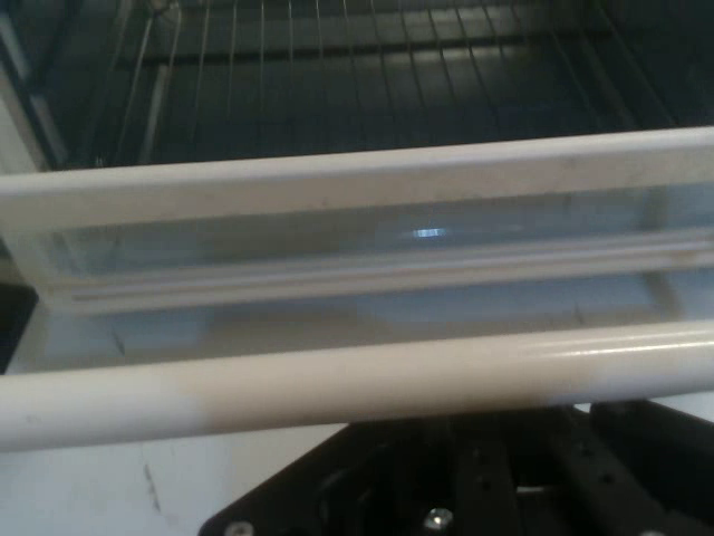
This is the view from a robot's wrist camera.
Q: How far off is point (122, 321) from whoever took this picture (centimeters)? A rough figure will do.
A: Close to 42 cm.
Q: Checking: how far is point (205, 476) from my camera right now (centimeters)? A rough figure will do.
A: Its depth is about 36 cm.
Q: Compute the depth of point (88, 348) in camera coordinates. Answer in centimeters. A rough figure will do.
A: The depth is 41 cm.
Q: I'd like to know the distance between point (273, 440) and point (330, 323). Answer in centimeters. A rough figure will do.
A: My estimate is 8 cm.
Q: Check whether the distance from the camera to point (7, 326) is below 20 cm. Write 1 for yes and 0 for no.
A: 0
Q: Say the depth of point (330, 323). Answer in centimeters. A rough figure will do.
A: Point (330, 323) sits about 42 cm away.
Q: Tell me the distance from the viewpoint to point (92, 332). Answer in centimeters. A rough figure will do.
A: That's 42 cm.
